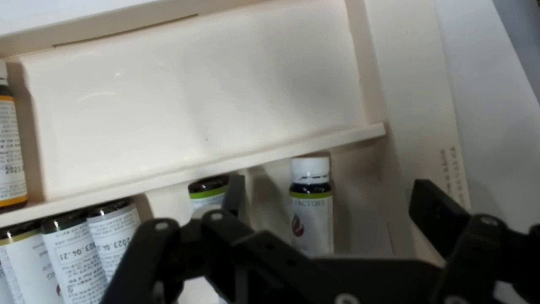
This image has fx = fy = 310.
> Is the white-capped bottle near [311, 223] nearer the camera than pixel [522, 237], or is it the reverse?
Looks like pixel [522, 237].
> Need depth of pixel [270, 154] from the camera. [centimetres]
Roughly 17.7 centimetres.
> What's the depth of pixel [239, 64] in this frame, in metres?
Close to 0.180 metres.
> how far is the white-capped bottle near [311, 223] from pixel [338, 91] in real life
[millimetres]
Just about 79 millimetres.
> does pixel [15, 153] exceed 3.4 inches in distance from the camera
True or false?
True
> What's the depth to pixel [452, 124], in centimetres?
Roughly 16.1 centimetres.
